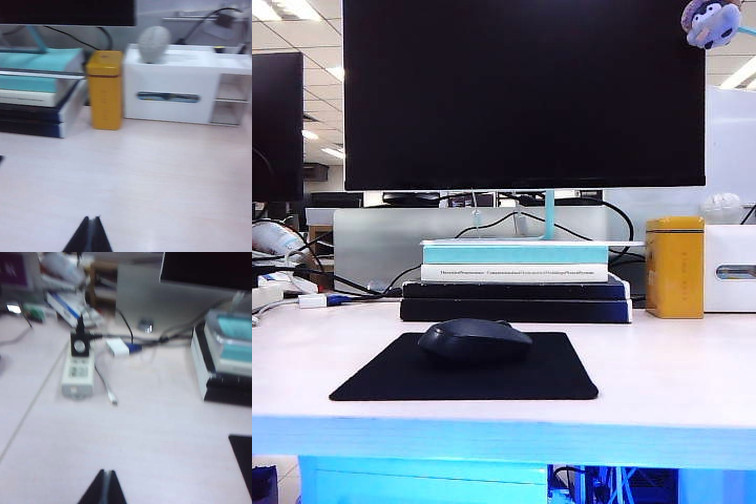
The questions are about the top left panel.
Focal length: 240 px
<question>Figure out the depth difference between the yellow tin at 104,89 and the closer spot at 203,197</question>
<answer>8.3 cm</answer>
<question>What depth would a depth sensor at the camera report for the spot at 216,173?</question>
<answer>38.2 cm</answer>
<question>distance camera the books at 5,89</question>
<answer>46.5 cm</answer>
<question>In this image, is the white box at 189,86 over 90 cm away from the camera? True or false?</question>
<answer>False</answer>
